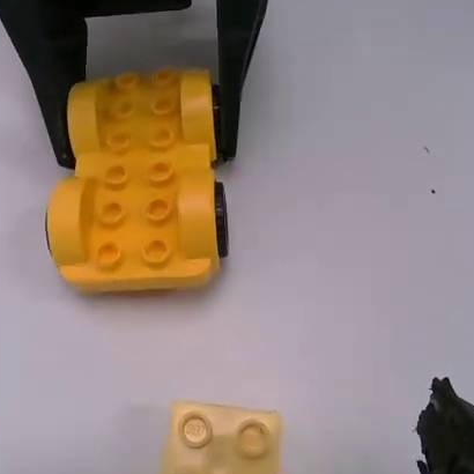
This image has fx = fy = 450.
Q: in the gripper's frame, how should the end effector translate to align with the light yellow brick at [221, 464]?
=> 7 mm right and 34 mm down.
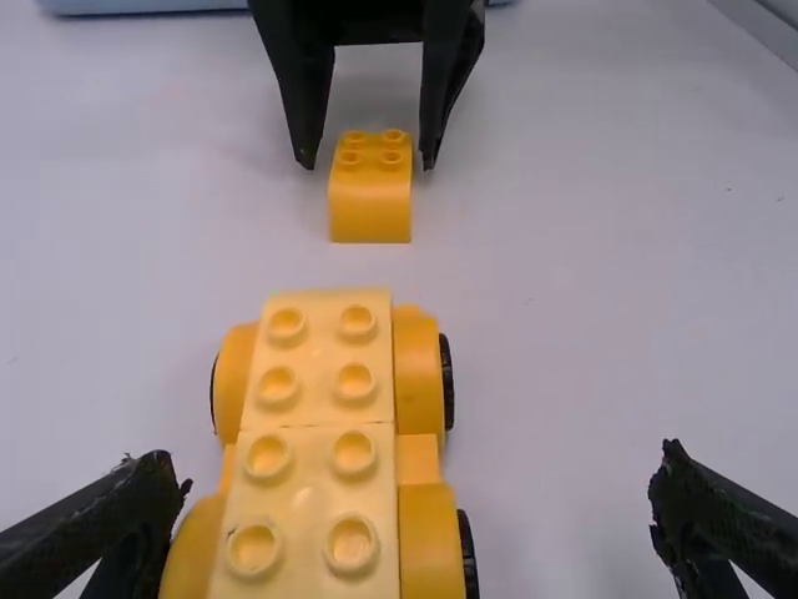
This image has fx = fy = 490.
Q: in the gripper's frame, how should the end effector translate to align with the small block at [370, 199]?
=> 15 mm left and 27 mm up.
